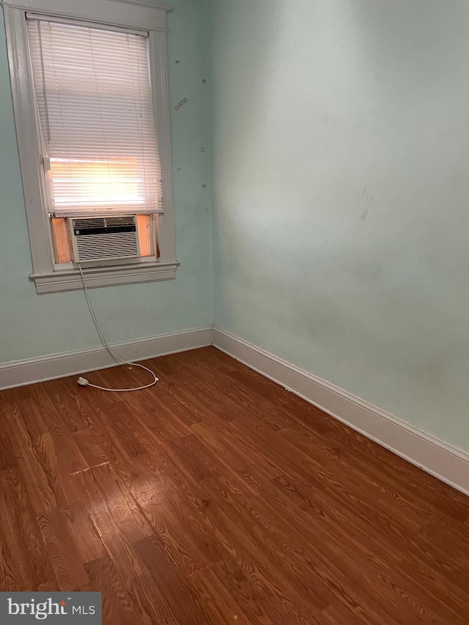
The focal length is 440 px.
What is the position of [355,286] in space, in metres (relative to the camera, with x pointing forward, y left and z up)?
(2.29, -0.62, 0.13)

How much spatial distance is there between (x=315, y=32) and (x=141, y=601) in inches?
103

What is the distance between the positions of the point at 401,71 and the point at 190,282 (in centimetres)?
208

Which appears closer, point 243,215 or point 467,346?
point 467,346

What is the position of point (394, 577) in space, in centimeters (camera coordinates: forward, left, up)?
(150, -54, -90)

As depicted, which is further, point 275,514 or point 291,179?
point 291,179

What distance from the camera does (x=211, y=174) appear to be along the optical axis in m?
3.37

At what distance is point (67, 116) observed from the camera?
2.78 m

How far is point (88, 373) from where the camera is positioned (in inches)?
124

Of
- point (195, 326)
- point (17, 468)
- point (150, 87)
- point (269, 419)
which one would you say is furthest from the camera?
point (195, 326)

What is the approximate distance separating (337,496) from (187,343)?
194 centimetres

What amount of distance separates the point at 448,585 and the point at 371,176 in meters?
1.67

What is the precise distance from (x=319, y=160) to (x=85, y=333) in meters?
1.94

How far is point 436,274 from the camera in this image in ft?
6.19

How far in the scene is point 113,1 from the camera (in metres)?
2.77

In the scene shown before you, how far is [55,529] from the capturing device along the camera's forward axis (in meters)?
1.72

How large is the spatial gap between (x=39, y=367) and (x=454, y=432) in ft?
8.25

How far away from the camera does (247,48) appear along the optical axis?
2750 mm

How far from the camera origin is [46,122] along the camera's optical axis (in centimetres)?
273

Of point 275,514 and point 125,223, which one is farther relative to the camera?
point 125,223

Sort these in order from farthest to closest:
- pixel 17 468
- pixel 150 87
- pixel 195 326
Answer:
pixel 195 326
pixel 150 87
pixel 17 468

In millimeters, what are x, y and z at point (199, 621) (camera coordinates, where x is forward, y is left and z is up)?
(1351, 106, -944)

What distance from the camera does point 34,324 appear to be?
2936 millimetres
